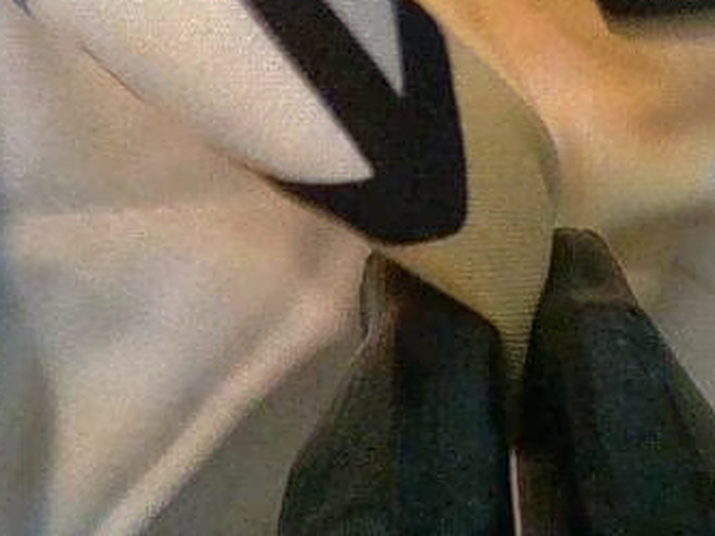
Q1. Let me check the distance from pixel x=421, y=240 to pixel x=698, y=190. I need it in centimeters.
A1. I get 5.0 cm.

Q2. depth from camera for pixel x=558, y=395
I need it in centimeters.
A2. 6.9 cm from the camera.

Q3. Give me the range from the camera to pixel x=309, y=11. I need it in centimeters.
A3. The camera is 6.1 cm from pixel x=309, y=11.

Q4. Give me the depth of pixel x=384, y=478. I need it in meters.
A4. It's about 0.063 m away.

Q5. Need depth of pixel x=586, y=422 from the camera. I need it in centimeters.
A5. Approximately 6.5 cm.

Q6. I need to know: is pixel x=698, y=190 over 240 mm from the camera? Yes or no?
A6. no

